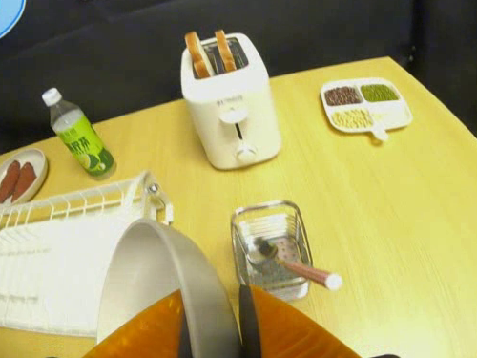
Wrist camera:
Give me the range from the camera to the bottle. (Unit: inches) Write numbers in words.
Eighteen inches.

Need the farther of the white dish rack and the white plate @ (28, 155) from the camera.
The white plate.

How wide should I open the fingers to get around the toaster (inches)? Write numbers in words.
Four inches.

